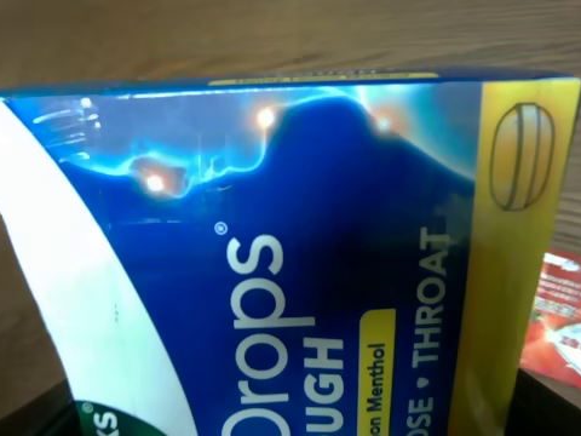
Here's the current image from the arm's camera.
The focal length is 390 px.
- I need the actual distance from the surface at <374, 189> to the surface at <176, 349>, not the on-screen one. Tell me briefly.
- Somewhere around 3.8 cm.
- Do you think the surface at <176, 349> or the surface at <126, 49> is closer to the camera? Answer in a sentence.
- The surface at <176, 349> sits closer.
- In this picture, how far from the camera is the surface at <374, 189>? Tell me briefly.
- Looks like 5.2 cm.
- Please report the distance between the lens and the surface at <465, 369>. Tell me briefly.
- 6.2 cm.
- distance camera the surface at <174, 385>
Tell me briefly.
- Maybe 6.3 cm.
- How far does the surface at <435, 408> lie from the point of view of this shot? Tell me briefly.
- Somewhere near 6.4 cm.
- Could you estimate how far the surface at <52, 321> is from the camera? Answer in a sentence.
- It's 6.1 cm away.
